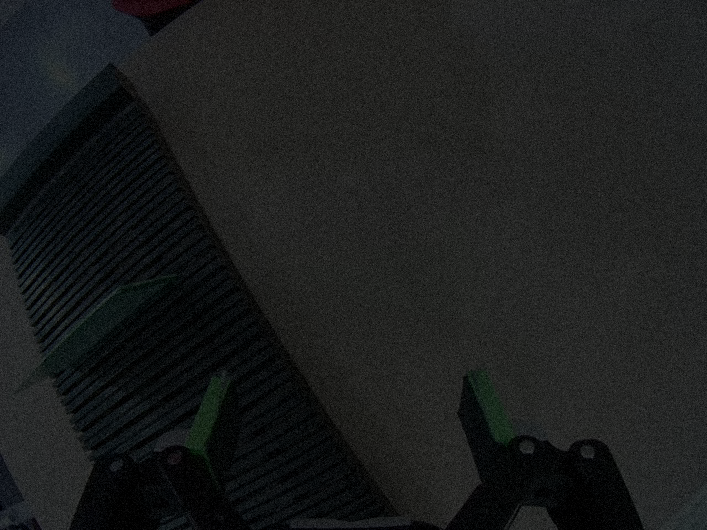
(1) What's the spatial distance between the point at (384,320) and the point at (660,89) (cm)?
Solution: 30.5 cm
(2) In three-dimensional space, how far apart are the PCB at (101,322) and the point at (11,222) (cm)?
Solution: 17.4 cm
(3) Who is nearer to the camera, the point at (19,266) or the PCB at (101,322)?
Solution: the PCB at (101,322)
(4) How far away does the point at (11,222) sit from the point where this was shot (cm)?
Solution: 26.2 cm
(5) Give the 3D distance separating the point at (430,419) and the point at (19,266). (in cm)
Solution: 35.1 cm
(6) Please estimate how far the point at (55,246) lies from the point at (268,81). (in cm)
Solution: 21.4 cm
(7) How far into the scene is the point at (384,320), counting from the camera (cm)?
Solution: 24.5 cm
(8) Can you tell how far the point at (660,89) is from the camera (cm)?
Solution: 24.3 cm
